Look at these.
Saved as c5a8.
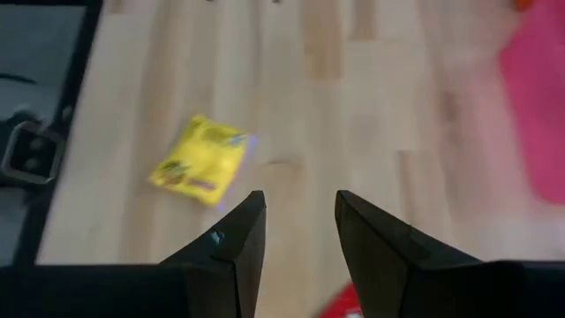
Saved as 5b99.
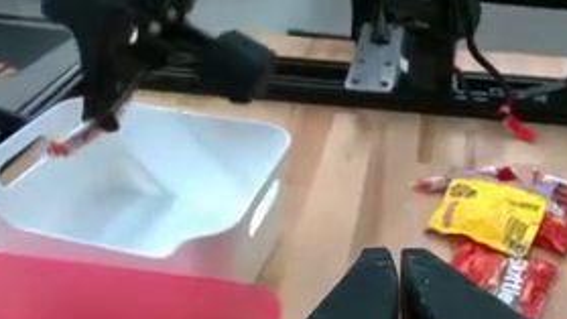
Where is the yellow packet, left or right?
right

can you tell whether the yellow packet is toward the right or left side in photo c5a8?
left

